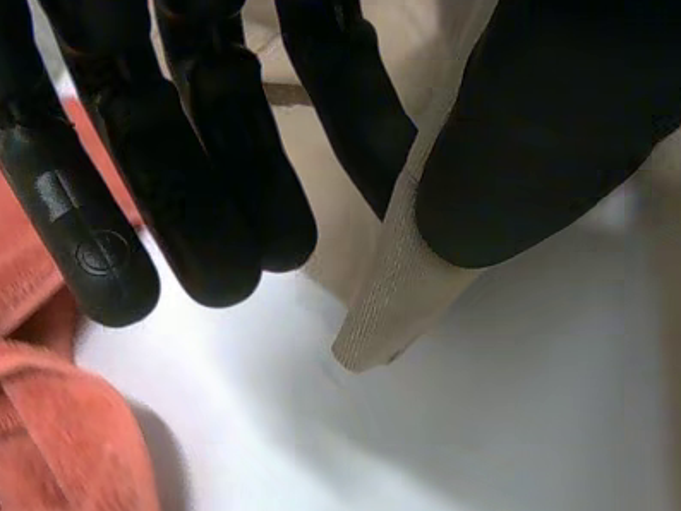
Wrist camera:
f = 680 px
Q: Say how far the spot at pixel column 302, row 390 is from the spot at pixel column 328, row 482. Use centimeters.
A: 3.0 centimetres
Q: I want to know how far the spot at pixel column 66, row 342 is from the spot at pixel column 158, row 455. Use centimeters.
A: 10.3 centimetres
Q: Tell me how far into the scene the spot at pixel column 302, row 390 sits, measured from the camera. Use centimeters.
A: 18.5 centimetres
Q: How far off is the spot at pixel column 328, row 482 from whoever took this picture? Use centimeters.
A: 16.3 centimetres
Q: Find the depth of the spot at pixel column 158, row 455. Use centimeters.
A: 21.2 centimetres
